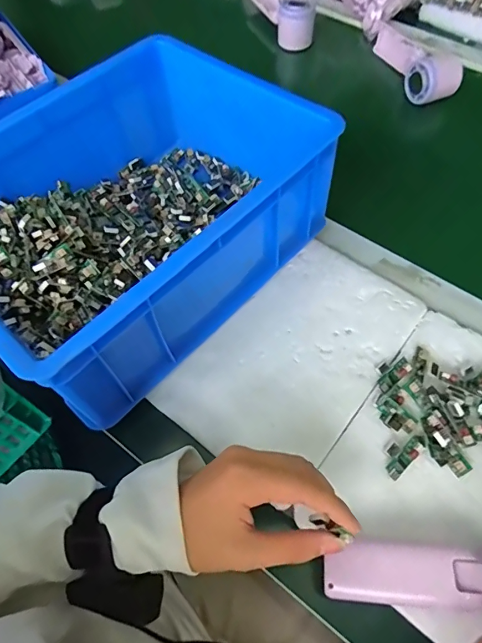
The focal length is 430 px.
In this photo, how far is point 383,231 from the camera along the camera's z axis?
77.5cm

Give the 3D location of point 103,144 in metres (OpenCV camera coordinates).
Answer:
(-0.154, -0.199, 0.487)

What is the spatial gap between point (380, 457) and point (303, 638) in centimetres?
22.2

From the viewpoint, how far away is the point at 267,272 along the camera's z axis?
0.440 m

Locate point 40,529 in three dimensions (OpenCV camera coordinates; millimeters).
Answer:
(-138, 143, 294)

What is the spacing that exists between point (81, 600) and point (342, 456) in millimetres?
234

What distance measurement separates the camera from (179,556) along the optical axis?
28.9 centimetres

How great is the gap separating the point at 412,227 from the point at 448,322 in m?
0.399

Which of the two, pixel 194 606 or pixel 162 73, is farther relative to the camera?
pixel 162 73

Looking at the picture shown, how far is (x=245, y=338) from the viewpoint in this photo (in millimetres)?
419

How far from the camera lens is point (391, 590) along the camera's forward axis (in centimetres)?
29.7

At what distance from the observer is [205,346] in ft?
1.360

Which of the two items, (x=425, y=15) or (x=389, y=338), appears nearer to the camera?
(x=389, y=338)

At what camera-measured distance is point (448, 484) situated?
0.355 m

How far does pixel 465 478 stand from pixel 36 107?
51.9cm

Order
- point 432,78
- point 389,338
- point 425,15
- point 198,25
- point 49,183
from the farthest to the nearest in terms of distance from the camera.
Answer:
point 198,25 > point 425,15 > point 432,78 > point 49,183 > point 389,338

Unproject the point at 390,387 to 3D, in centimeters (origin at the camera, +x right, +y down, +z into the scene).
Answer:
(13.6, 6.0, 38.7)

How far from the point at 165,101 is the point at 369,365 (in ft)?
1.231

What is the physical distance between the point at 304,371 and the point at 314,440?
6.4cm

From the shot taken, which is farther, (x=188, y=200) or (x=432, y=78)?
(x=432, y=78)

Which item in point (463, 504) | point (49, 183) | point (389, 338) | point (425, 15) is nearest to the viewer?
point (463, 504)

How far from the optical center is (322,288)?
447 millimetres

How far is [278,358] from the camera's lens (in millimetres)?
410
